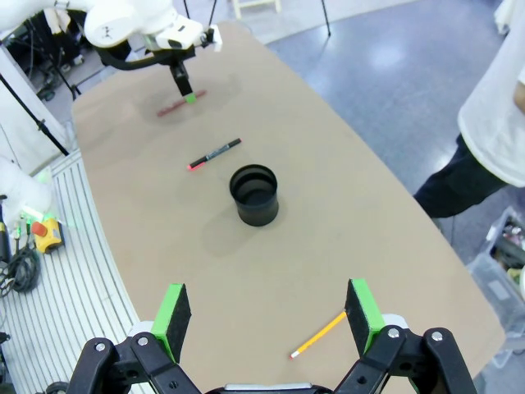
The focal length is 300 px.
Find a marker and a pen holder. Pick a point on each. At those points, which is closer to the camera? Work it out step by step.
Marker: pixel (198, 163), depth ≈ 64.0 cm
Pen holder: pixel (254, 182), depth ≈ 55.7 cm
Compare the depths: 55.7 < 64.0
Answer: pen holder
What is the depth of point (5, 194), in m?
0.621
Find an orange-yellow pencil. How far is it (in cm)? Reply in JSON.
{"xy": [305, 346], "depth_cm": 47.7}
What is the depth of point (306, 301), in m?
0.515
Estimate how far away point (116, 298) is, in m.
0.668
